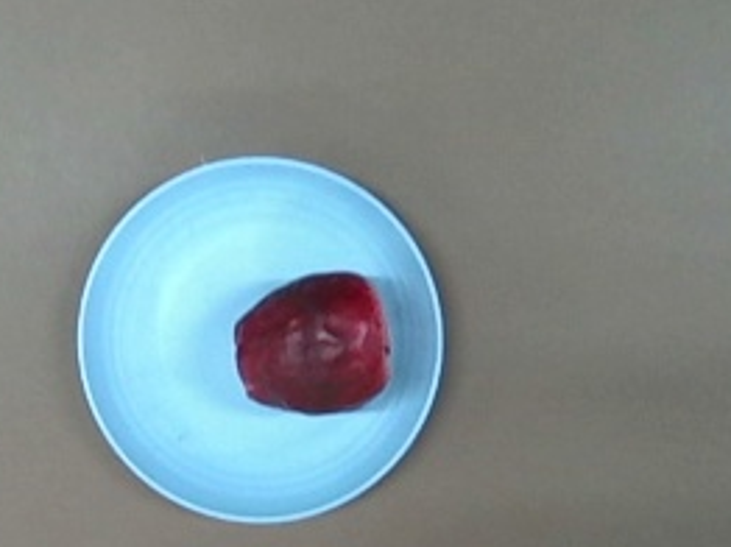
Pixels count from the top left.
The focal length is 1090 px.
**Which object has the smaller footprint in reality, the apple or the blue plate seen at (221, 233)?**
The apple.

**To put the apple at the blue plate seen at (221, 233), which way in the frame must it move? Answer with up or down.**
Up.

